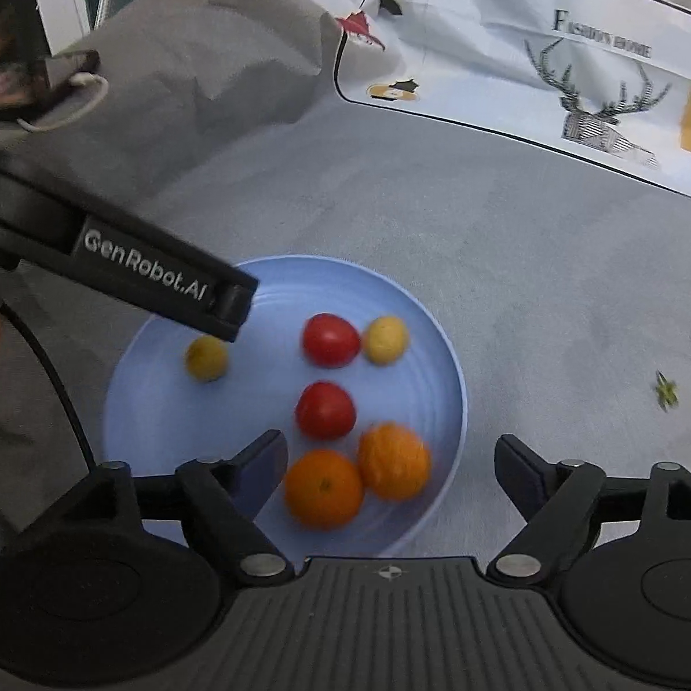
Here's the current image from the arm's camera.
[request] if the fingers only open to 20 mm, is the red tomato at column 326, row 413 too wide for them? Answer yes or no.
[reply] yes
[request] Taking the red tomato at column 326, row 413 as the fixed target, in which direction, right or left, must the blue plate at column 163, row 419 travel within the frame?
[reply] right
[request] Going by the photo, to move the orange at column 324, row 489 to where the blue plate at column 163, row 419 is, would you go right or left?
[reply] left
